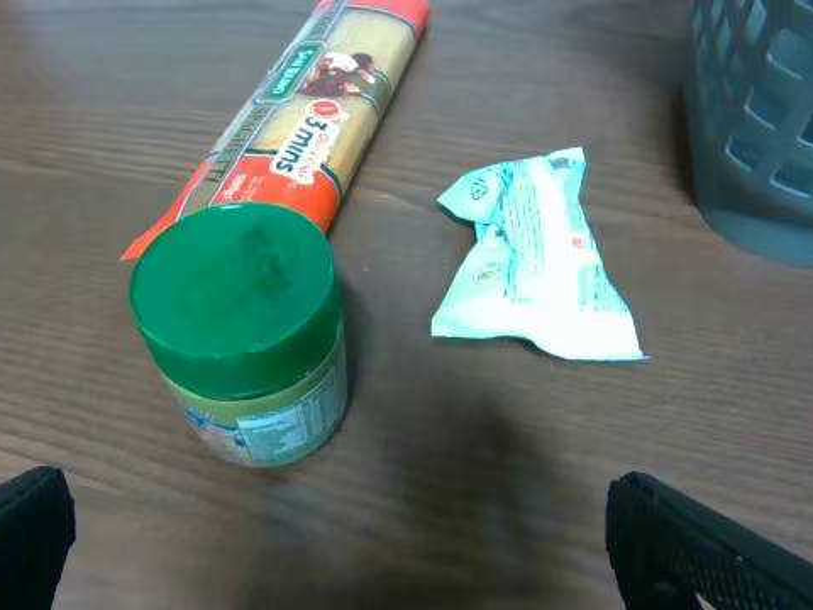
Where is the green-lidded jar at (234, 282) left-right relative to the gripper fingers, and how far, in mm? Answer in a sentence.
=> The side offset from the fingertips to the green-lidded jar at (234, 282) works out to 31 millimeters to the left.
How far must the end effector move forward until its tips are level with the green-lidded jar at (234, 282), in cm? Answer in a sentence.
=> Projected onto the approach axis, the distance from the fingertips to the green-lidded jar at (234, 282) comes to 8.6 centimeters.
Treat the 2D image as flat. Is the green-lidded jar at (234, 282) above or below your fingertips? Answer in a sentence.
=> The green-lidded jar at (234, 282) appears above the fingertips in the 2D image.
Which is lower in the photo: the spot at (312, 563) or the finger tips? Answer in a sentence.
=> In the photo, the spot at (312, 563) appears lower than the finger tips.
